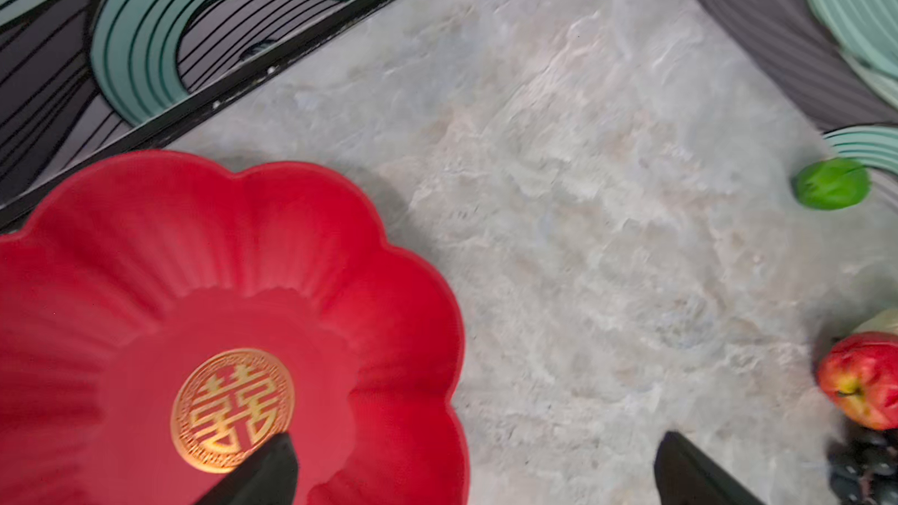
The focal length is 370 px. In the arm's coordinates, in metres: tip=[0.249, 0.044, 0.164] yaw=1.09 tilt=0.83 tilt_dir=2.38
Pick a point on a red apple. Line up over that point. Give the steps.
Red apple: pixel (881, 375)
Where the gripper would land: (407, 396)
Gap right in the picture ≈ 0.379 m
Gap up in the picture ≈ 0.007 m
Picture right, in the arm's axes = (cos(yaw), sin(yaw)) = (cos(1.09), sin(1.09)) = (0.462, 0.887)
Picture up, in the arm's axes = (-sin(yaw), cos(yaw)) = (-0.887, 0.462)
Move = gap right × picture right + gap up × picture up = 0.379 × (0.462, 0.887) + 0.007 × (-0.887, 0.462) = (0.169, 0.339) m
Target = tip + move = (0.249, 0.044) + (0.169, 0.339) = (0.418, 0.383) m
Length of the move = √(0.169² + 0.339²) = 0.379 m
Lined up before the move (within 0.02 m)? 0.379 ≥ 0.02, so no
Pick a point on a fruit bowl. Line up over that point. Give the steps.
Fruit bowl: pixel (199, 309)
Where the gripper would land: (407, 396)
Gap right in the picture ≈ -0.123 m
Gap up in the picture ≈ 0.046 m
Picture right, in the arm's axes = (cos(yaw), sin(yaw)) = (cos(1.09), sin(1.09)) = (0.462, 0.887)
Picture up, in the arm's axes = (-sin(yaw), cos(yaw)) = (-0.887, 0.462)
Move = gap right × picture right + gap up × picture up = -0.123 × (0.462, 0.887) + 0.046 × (-0.887, 0.462) = (-0.098, -0.088) m
Target = tip + move = (0.249, 0.044) + (-0.098, -0.088) = (0.151, -0.044) m
Length of the move = √((-0.098)² + (-0.088)²) = 0.132 m
Lined up before the move (within 0.02 m)? 0.132 ≥ 0.02, so no
